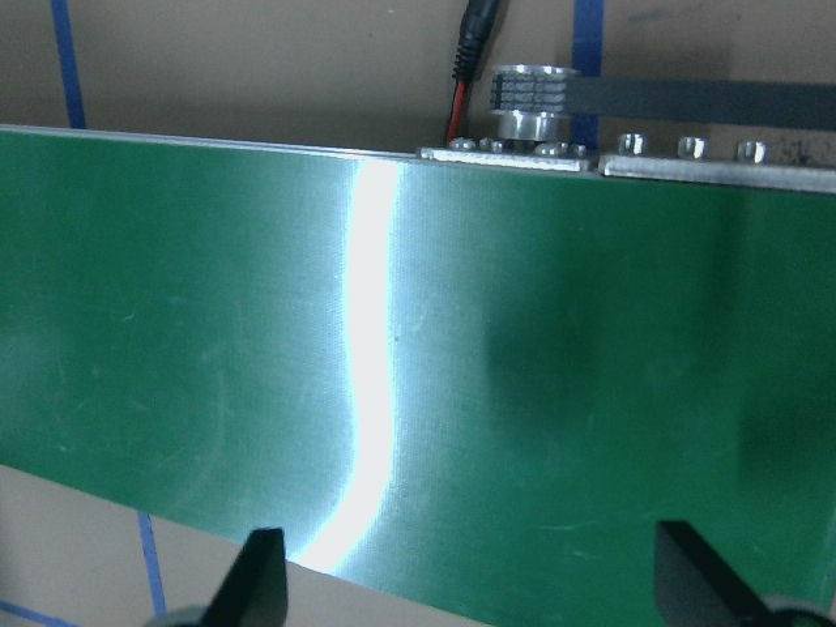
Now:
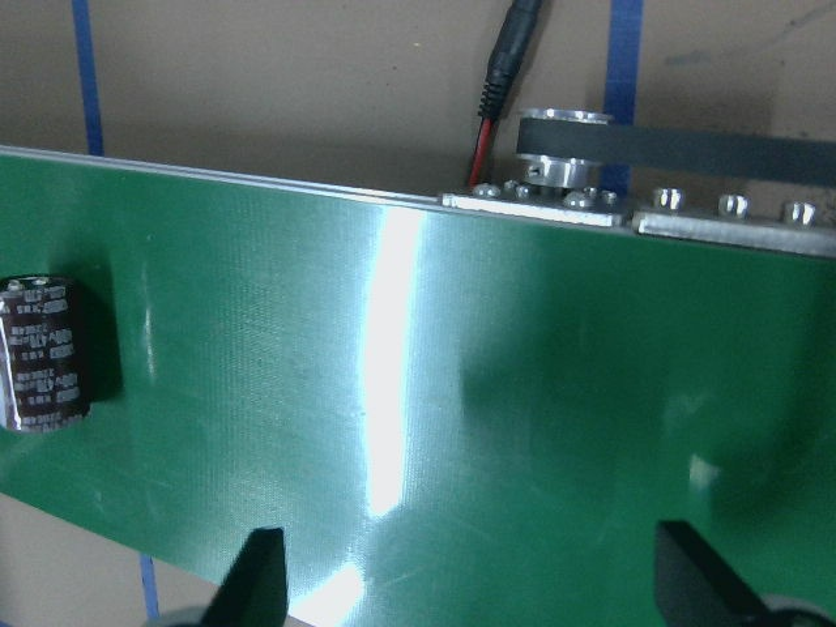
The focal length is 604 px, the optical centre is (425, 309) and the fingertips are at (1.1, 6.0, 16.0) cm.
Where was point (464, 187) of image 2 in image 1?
[442, 143]
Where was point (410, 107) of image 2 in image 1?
[387, 72]
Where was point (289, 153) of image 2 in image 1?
[271, 122]
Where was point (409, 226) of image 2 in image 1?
[386, 177]
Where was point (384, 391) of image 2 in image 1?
[370, 344]
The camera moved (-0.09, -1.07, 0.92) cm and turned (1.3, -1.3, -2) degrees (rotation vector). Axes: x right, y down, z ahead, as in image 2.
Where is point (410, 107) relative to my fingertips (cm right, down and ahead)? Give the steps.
In image 1: (387, 72)
Lens distortion: small
With the camera's turn undone = (387, 72) rotated by (-1.3, 1.3, 2) degrees = (409, 87)
Shift in y = 87 − 107 = -20 px
Pixels from centre = 87 − 309 = -222 px
Depth = (focal length × move down − pixels from centre × move ahead) / shift = (604 × (-1.07) − (-222) × 0.92) / (-20) = (-646.28 − (-204.24)) / (-20) = -442.04 / (-20) = 22.1 cm
Right of the camera = (x − centre x) × depth / focal length = (410 − 425) × 22.1 / 604 = -0.5 cm
Down from the camera = (y − centre y) × depth / focal length = (107 − 309) × 22.1 / 604 = -7.4 cm
Offset = (right, down, depth) − fingertips = (-0.5, -7.4, 22.1) − (1.1, 6.0, 16.0) = (-1.6, -13.4, 6.1) cm
Is that point where the fingertips would close? no
